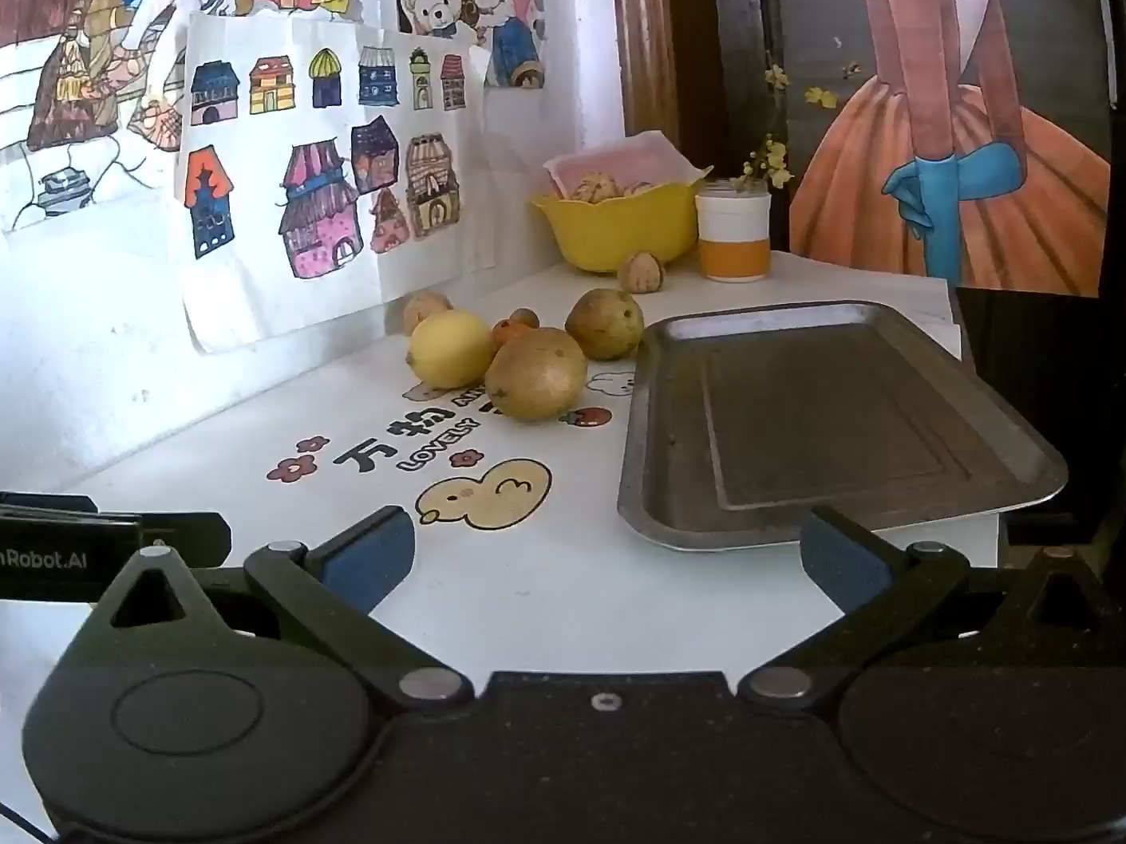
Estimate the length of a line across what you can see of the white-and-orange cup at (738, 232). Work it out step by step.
Real size ≈ 7.6 cm
Opposite edges: (698, 232), (768, 232)
Size in the image = 768 − 698 = 70 px
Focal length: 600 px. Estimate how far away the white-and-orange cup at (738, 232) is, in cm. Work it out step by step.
Depth = focal length × real size ÷ size in the image = 600 × 7.6 ÷ 70 = 65.1 cm
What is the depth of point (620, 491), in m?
0.26
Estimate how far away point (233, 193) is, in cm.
37.0
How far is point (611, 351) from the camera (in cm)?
42.4
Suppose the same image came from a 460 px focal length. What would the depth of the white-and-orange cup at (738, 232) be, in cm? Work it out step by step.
Depth = focal length × real size ÷ size in the image = 460 × 7.6 ÷ 70 = 49.9 cm
